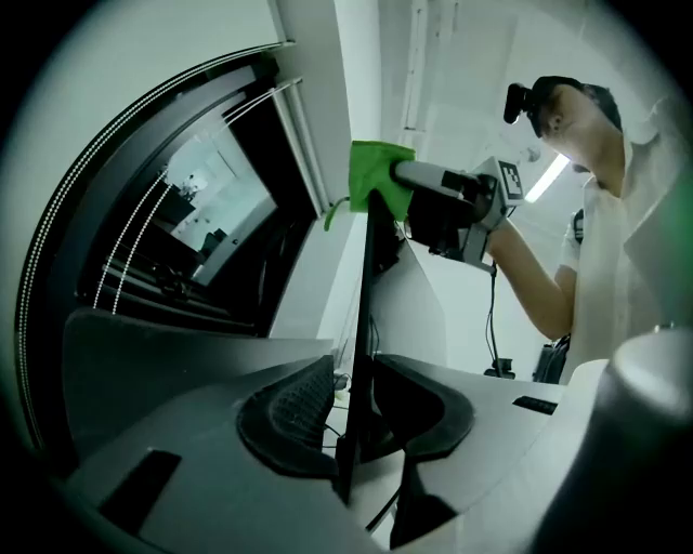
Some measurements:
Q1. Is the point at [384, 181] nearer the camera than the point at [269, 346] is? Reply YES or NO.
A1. YES.

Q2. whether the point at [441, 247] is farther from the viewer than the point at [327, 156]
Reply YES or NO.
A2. NO.

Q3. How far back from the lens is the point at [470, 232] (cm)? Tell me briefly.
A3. The point at [470, 232] lies at roughly 17.2 cm from the camera.

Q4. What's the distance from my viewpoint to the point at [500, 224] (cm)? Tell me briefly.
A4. The point at [500, 224] is at a depth of 15.6 cm.

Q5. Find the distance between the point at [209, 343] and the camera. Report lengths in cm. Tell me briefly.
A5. Measured from the camera, the point at [209, 343] is 14.9 cm away.

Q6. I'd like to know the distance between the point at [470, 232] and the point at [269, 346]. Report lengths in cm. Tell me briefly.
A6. Between the point at [470, 232] and the point at [269, 346], the distance is 36.4 cm.

